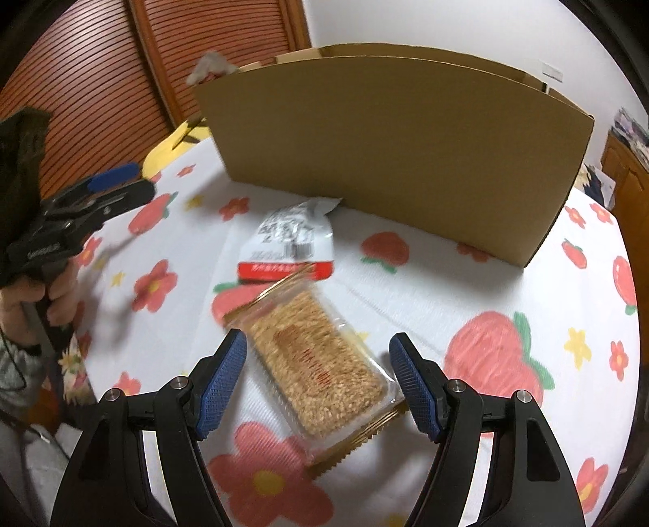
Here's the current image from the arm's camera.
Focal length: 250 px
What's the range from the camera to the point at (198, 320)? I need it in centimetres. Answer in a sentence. The point at (198, 320) has a depth from the camera of 15.7 centimetres.
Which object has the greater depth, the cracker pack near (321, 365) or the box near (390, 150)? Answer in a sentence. Of the cracker pack near (321, 365) and the box near (390, 150), the more remote from the camera is the box.
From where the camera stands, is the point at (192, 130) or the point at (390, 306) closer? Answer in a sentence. Between the point at (192, 130) and the point at (390, 306), the one more in the foreground is the point at (390, 306).
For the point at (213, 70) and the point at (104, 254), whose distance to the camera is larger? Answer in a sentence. Comparing the point at (104, 254) and the point at (213, 70), the more distant object is the point at (104, 254).
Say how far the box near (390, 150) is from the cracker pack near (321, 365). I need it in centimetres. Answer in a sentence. Measured in 3D, the distance from the box near (390, 150) to the cracker pack near (321, 365) is 12.8 centimetres.
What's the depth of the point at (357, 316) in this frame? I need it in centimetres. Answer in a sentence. The point at (357, 316) has a depth from the camera of 14.3 centimetres.
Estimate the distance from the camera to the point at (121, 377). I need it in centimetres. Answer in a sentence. The range from the camera to the point at (121, 377) is 13.4 centimetres.
